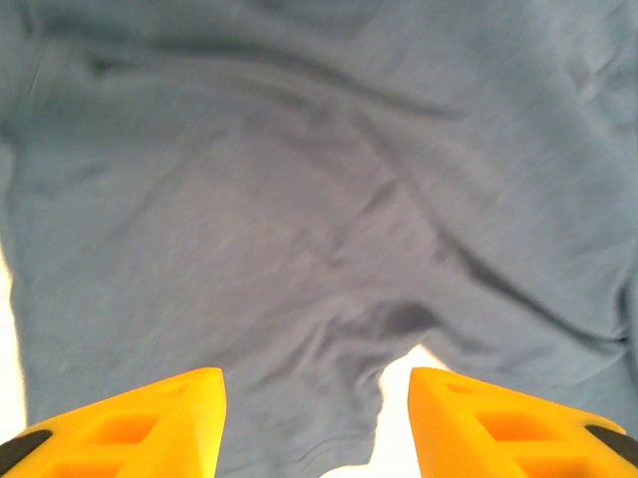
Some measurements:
> Which way is the cloth located at (282,193) from the fingertips, left or right, and how far? Use a full sentence.
The left-right offset of the cloth located at (282,193) with respect to the end effector is 1.5 cm left.
> How deep is the cloth located at (282,193) relative to the fingertips, in the gripper's pointing direction? Use a full sentence.
Moving straight along its axis, the tool tip reaches the level of the cloth located at (282,193) after 11.2 cm.
